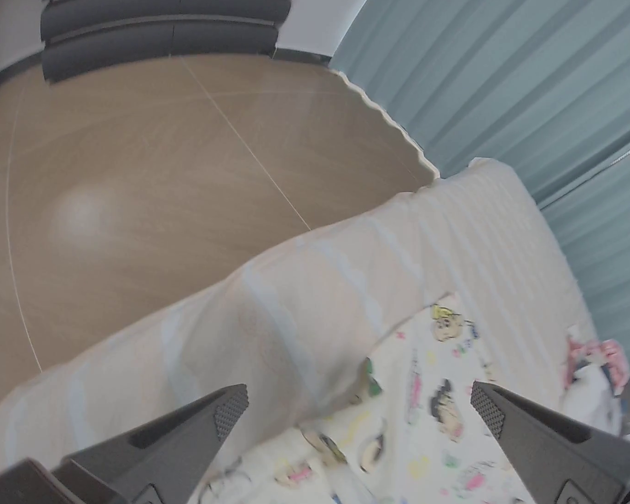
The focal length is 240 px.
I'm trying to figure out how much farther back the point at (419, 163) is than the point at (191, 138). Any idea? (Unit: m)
0.588 meters farther.
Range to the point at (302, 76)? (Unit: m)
It's roughly 1.290 meters from the lens.
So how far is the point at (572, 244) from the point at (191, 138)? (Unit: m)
It comes to 1.820 meters.
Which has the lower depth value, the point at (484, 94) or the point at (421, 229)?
Going with the point at (421, 229).
